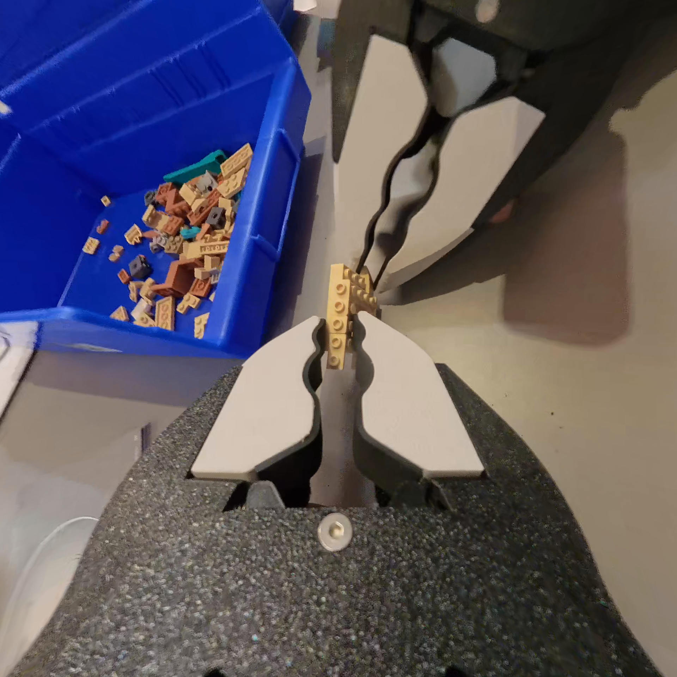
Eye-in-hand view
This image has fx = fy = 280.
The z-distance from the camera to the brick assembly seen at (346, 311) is 125 mm.
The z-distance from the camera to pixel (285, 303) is 191 mm.
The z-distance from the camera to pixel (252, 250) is 149 mm.
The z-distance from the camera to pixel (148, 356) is 222 mm.
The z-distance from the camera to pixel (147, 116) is 235 mm.
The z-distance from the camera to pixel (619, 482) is 106 mm.
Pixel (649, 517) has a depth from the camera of 101 mm.
